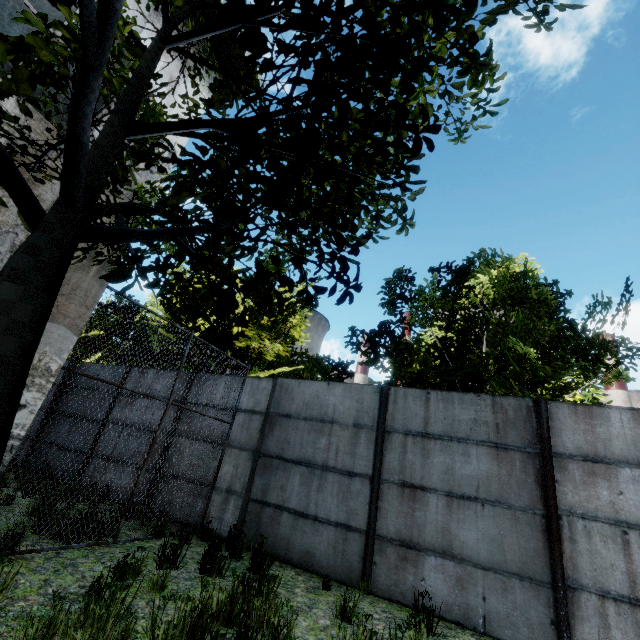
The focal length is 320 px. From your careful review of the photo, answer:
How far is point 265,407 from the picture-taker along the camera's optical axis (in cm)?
818

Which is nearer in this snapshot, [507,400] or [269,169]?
[269,169]

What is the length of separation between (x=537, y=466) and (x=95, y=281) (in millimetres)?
7960

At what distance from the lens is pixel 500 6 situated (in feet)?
7.80

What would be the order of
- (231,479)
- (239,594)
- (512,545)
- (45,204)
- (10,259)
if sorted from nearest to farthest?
(10,259) < (239,594) < (45,204) < (512,545) < (231,479)

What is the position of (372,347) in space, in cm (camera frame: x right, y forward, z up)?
(204, 1245, -107)

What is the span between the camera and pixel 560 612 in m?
4.69

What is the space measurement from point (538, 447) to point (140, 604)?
20.8 ft

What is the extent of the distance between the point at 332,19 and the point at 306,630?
6.52 m

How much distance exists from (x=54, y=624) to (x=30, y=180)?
16.3 ft

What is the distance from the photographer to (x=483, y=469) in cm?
580

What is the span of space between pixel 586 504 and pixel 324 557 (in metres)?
4.62

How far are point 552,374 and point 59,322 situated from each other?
11.0 meters

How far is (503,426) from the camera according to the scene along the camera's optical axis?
19.6 ft

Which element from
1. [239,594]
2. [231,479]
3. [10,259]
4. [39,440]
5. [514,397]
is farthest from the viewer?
[39,440]

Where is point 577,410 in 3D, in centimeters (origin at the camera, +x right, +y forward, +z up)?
(465, 578, -163)

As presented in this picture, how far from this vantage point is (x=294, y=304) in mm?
11406

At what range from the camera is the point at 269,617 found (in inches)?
147

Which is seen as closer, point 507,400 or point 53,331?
point 53,331

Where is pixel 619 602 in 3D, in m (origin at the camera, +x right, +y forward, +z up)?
(4.28, 4.57, -4.04)

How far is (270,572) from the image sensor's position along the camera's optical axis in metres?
5.71

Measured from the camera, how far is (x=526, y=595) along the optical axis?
4.93 meters
